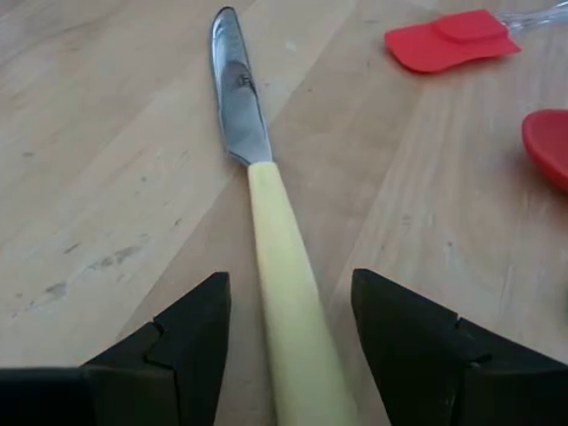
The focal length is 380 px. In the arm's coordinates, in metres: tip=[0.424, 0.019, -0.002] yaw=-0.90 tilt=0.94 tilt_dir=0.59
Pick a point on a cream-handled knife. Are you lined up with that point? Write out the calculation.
Cream-handled knife: at (272, 237)
Spot straight below the gripper: (286, 283)
Gap right in the picture ≈ -0.004 m
Gap up in the picture ≈ 0.013 m
Picture right, in the arm's axes = (cos(yaw), sin(yaw)) = (cos(-0.90), sin(-0.90)) = (0.622, -0.783)
Picture up, in the arm's axes = (-sin(yaw), cos(yaw)) = (0.783, 0.622)
Move = gap right × picture right + gap up × picture up = -0.004 × (0.622, -0.783) + 0.013 × (0.783, 0.622) = (0.008, 0.011) m
Goal = tip + move = (0.424, 0.019) + (0.008, 0.011) = (0.432, 0.030) m
Length of the move = √(0.008² + 0.011²) = 0.014 m
Lined up (within 0.02 m)? 0.014 < 0.02, so yes
